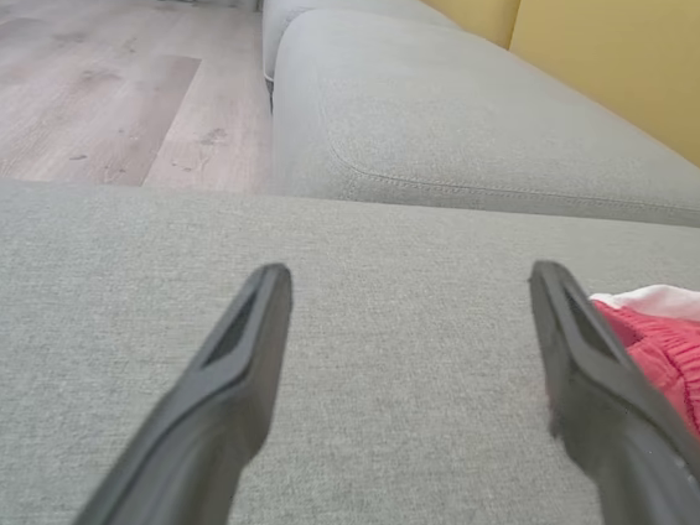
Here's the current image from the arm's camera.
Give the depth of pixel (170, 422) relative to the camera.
Roughly 8 centimeters.
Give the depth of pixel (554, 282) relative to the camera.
Roughly 10 centimeters.
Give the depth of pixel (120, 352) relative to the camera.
Roughly 26 centimeters.
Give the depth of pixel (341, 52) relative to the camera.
Roughly 102 centimeters.
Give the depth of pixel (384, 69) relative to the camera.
Roughly 90 centimeters.
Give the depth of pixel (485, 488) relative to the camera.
Roughly 22 centimeters.
